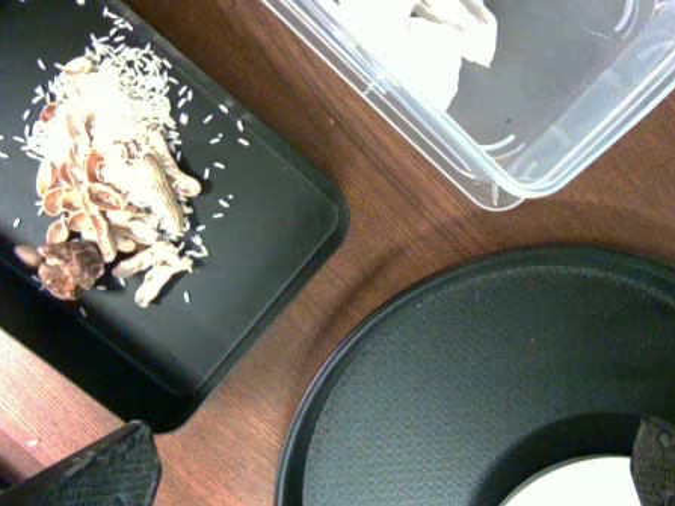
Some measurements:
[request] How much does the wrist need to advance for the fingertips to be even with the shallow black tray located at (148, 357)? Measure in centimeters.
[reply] 19.3 centimetres.
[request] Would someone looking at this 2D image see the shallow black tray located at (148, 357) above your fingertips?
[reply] Yes.
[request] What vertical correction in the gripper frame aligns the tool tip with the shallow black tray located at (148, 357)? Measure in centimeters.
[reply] Down by 11.9 centimetres.
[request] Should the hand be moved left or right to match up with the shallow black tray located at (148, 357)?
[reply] Left.
